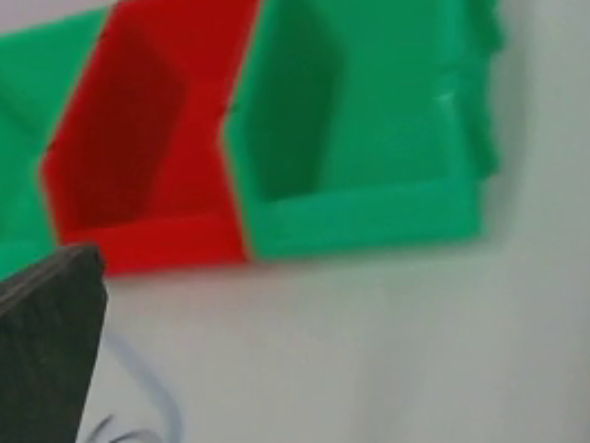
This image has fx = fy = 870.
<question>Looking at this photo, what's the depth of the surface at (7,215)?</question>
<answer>60.6 centimetres.</answer>
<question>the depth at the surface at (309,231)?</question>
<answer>It's 42.6 centimetres away.</answer>
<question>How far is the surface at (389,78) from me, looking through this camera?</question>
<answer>The surface at (389,78) sits about 50.1 centimetres away.</answer>
